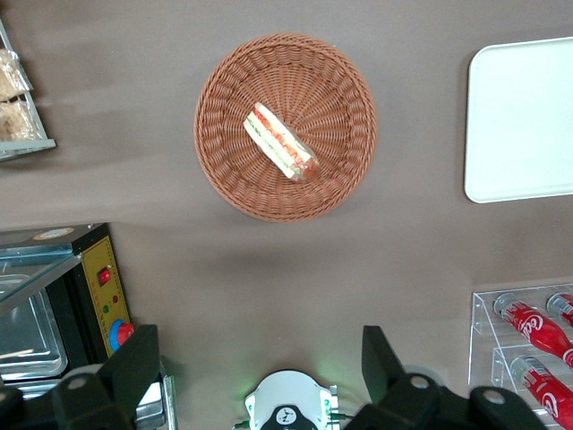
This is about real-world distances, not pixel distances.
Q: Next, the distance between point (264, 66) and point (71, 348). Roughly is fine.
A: 559 mm
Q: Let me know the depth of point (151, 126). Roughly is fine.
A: 605 mm
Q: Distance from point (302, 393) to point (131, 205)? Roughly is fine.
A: 493 mm
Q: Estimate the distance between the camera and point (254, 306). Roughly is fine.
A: 702 mm
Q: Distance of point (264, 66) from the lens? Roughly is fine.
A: 562 mm
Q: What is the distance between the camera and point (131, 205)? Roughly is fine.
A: 644 mm
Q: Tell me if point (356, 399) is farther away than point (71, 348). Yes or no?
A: yes
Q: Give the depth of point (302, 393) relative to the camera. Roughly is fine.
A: 688 mm
